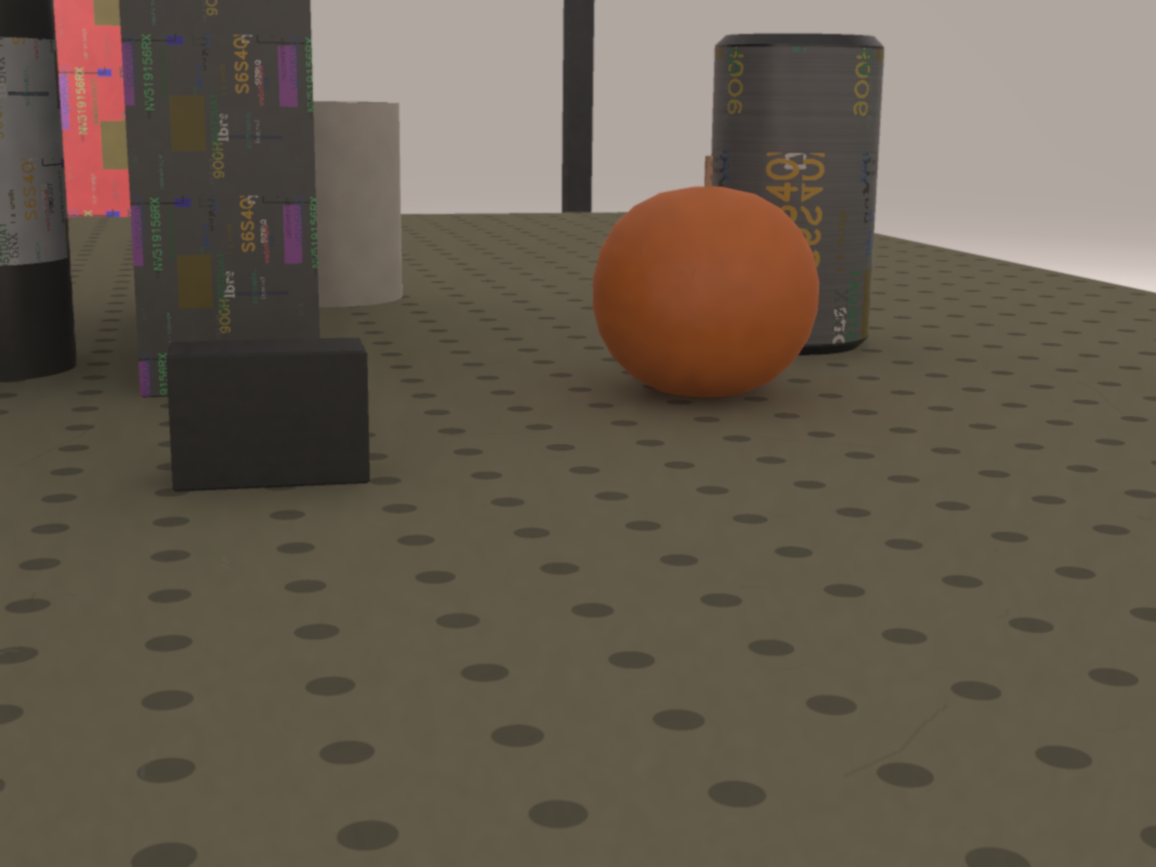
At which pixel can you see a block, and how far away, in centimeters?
(268, 413), 37.6 centimeters

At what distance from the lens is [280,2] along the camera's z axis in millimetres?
472

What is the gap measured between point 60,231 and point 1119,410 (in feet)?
1.204

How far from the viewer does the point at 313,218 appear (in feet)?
1.604

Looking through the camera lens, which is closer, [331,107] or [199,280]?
[199,280]

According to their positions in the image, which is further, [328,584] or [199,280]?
[199,280]

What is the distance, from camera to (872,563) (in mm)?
326

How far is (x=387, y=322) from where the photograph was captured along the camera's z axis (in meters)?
0.653

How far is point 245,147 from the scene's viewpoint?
479 millimetres

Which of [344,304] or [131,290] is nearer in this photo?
[344,304]

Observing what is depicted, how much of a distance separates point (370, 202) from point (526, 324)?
10.4cm

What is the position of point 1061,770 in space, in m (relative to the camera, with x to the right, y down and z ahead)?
(0.074, 0.051, 0.227)

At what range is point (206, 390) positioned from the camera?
0.372 m

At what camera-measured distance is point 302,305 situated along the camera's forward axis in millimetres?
494

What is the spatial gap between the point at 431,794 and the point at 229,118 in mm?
314

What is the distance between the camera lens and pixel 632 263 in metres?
0.471

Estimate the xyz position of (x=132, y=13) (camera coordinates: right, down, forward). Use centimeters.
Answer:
(-13.8, -13.1, 46.2)

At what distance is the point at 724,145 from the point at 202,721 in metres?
0.391
